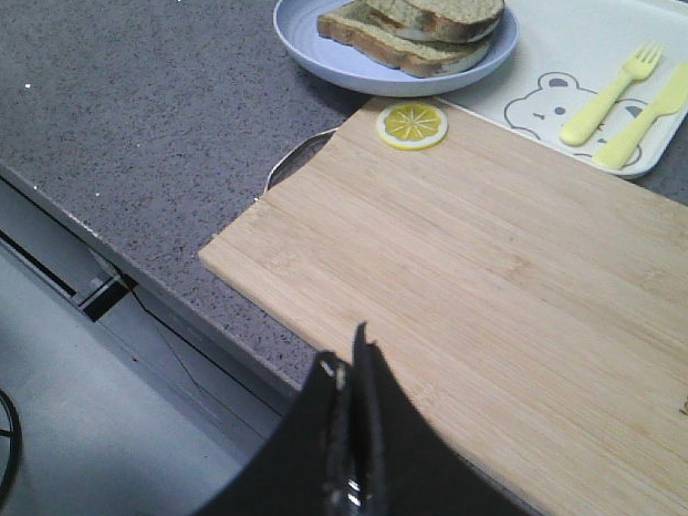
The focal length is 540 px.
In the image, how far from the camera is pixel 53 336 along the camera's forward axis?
1.348 m

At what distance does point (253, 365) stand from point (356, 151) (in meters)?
0.186

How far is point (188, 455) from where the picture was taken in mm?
1168

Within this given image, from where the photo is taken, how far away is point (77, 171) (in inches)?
17.97

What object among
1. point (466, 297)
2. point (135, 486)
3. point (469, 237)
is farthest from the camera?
point (135, 486)

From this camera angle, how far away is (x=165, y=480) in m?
1.142

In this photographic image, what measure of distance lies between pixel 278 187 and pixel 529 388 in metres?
0.225

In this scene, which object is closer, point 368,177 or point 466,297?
point 466,297

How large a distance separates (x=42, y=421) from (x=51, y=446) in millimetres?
68

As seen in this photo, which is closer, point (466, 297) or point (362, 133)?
point (466, 297)

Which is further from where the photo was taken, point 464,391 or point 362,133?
point 362,133

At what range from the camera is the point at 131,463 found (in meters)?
1.164

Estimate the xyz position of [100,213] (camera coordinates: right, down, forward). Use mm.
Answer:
(-192, -35, 429)

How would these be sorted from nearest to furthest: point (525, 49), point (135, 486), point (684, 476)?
point (684, 476), point (525, 49), point (135, 486)

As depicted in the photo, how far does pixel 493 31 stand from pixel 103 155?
36.5 centimetres

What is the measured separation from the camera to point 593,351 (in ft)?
1.079

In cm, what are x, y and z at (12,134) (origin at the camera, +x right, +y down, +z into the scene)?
(-29.6, -11.0, 48.6)

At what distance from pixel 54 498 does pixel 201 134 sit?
3.288 feet

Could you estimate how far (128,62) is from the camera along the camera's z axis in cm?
54.0

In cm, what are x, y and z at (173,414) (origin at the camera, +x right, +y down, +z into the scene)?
(-37.8, 34.6, 122.0)

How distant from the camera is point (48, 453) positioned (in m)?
1.185

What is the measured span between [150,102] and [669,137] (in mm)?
445

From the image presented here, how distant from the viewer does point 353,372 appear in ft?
0.333
